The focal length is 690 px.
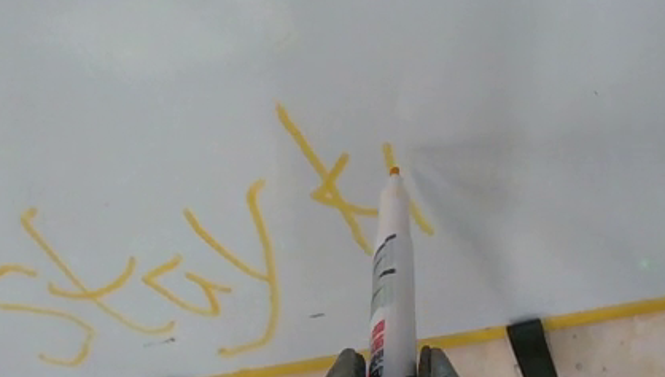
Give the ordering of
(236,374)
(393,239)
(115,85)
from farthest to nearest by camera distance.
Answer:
1. (236,374)
2. (115,85)
3. (393,239)

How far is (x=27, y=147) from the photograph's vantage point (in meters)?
0.239

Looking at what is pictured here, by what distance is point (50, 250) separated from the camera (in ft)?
0.866

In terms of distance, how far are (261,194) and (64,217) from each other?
0.235ft

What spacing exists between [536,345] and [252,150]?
0.128 m

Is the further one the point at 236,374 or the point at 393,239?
the point at 236,374

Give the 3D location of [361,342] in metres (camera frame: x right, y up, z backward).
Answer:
(0.012, -0.062, -0.273)

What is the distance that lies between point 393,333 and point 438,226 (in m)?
0.103

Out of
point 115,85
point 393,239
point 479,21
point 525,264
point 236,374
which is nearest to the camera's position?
point 393,239

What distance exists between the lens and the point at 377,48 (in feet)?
0.680

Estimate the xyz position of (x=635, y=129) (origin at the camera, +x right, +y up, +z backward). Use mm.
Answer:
(97, 19, -214)

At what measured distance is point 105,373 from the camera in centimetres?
29.8

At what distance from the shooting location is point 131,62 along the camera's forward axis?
0.217 m

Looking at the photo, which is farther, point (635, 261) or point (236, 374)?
point (236, 374)

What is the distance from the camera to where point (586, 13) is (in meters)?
0.196

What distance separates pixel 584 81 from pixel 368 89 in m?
0.066

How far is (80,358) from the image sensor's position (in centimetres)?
29.5

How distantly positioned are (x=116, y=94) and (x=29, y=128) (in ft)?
0.111

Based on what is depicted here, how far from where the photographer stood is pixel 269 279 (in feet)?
0.852

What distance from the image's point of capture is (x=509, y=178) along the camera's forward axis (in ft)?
0.745

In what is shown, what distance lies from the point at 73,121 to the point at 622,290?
197 mm

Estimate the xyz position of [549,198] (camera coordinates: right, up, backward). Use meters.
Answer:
(0.074, -0.003, -0.229)
